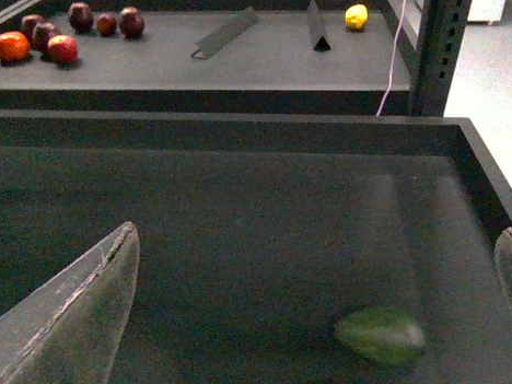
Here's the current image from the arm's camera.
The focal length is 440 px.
The real-world width of the green fruit at (381, 333) is close to 5.8 cm.
The estimated length of the green fruit at (381, 333) is 8.4 cm.
Looking through the camera, the green fruit at (381, 333) is about 45.8 cm away.
